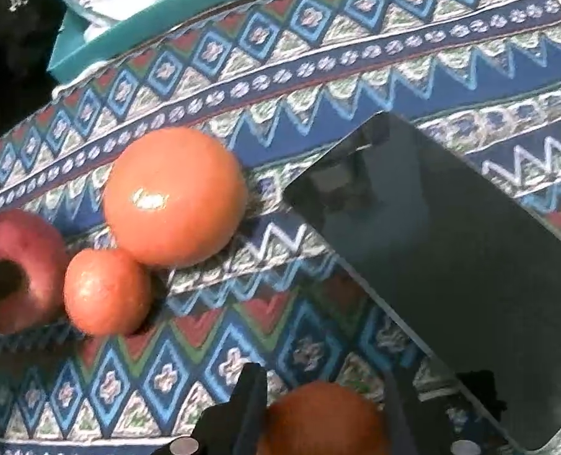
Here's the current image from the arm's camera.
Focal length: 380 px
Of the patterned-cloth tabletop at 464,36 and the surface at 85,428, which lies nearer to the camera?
The surface at 85,428.
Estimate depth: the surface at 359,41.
About 220 mm.
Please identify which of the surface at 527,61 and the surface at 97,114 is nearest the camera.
The surface at 527,61.
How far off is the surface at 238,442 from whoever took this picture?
About 78 mm.
